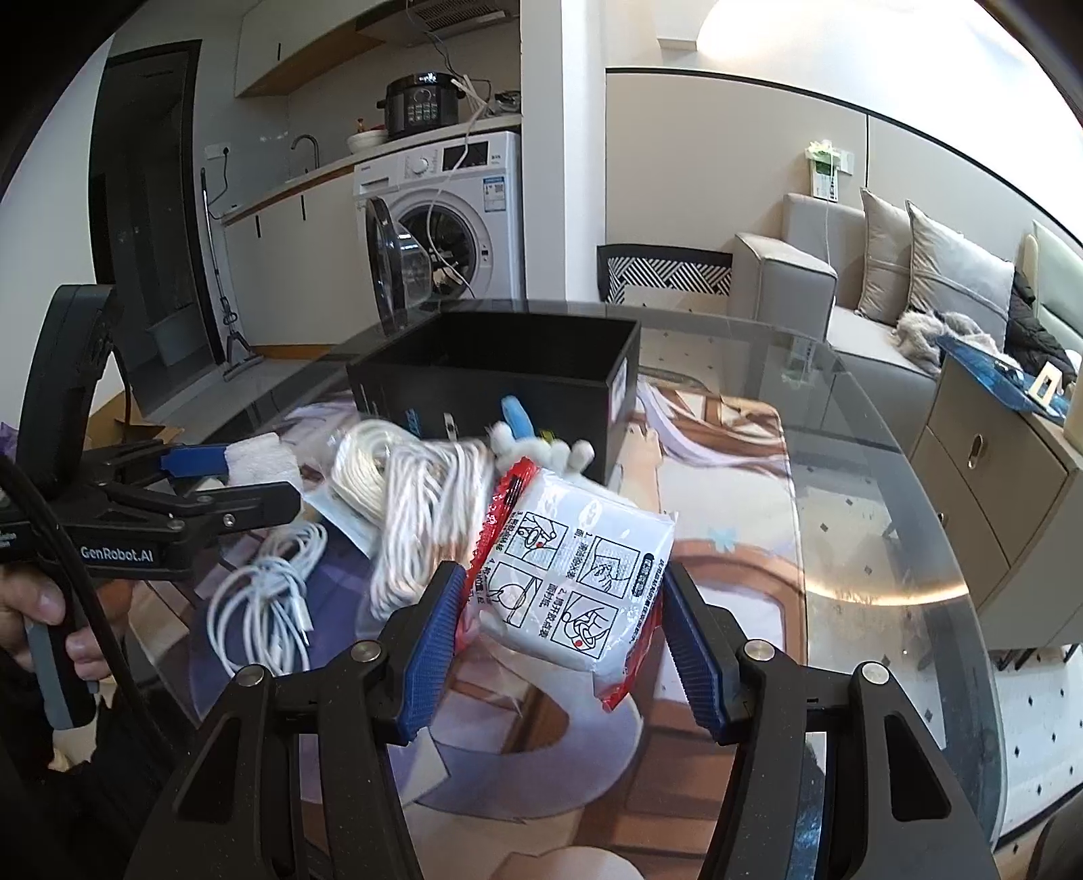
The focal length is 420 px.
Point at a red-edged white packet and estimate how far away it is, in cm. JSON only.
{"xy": [569, 563], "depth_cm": 10.6}
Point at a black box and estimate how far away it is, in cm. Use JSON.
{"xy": [419, 395], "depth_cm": 24.0}
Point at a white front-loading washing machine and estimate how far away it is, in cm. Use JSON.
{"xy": [475, 203], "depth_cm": 102.5}
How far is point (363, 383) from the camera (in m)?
0.25
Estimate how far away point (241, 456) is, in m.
0.17
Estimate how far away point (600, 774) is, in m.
0.12
